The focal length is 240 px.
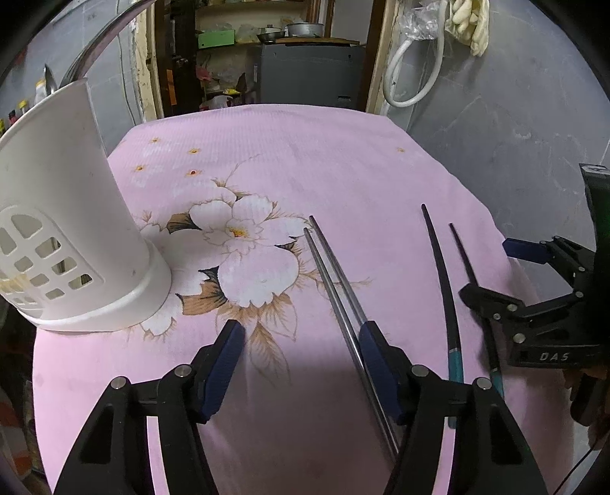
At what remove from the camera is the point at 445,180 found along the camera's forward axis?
24.5 cm

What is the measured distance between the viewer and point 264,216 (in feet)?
0.560

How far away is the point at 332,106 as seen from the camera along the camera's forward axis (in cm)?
90.1

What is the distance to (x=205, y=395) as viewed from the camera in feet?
0.213

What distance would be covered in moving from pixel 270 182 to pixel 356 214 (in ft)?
0.258

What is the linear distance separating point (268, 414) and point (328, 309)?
0.220ft

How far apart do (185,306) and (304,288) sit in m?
0.072

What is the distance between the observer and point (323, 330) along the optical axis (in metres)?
0.126

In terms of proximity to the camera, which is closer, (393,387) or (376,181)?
(393,387)

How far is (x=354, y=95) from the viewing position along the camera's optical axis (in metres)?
0.874

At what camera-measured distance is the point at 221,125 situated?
258 mm

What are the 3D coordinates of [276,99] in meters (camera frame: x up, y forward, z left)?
(0.703, 0.805, 0.107)

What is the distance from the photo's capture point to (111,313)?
0.324 ft

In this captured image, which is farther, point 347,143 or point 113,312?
point 347,143

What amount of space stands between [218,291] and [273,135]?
0.694 feet

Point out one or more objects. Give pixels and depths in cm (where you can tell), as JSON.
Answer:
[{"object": "pink cloth", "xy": [343, 160], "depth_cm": 23.2}, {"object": "white plastic utensil holder", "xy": [69, 229]}]

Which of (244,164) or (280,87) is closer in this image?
(244,164)

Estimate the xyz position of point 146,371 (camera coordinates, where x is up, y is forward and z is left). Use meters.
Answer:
(-0.059, 0.099, 0.086)
